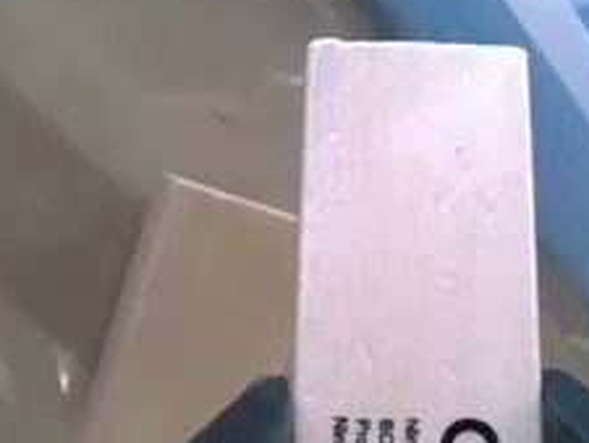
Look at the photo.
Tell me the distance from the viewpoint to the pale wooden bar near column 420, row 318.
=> I'd say 3.8 inches.
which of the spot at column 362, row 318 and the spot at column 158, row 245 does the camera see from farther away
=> The more distant is the spot at column 158, row 245.
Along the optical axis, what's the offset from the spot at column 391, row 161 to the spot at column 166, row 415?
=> By about 3.6 inches.
